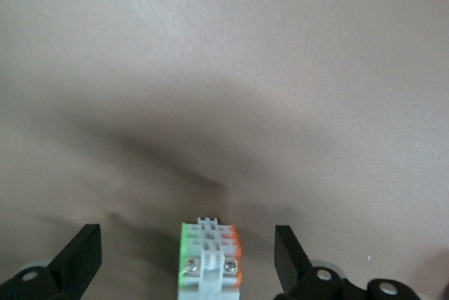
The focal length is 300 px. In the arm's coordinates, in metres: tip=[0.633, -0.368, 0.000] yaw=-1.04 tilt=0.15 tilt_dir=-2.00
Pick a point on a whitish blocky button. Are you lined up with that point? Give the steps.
Whitish blocky button: at (210, 266)
Where the gripper would land: (188, 231)
Offset right in the image ≈ 0.009 m
Offset up in the image ≈ -0.008 m
Image right, in the arm's axes = (cos(yaw), sin(yaw)) = (cos(-1.04), sin(-1.04)) = (0.506, -0.862)
Image up, in the arm's axes = (-sin(yaw), cos(yaw)) = (0.862, 0.506)
Move = offset right × image right + offset up × image up = 0.009 × (0.506, -0.862) + (-0.008) × (0.862, 0.506) = (-0.002, -0.012) m
Target = tip + move = (0.633, -0.368) + (-0.002, -0.012) = (0.631, -0.380) m
Length of the move = √((-0.002)² + (-0.012)²) = 0.012 m
Lined up (within 0.02 m)? 0.012 < 0.02, so yes
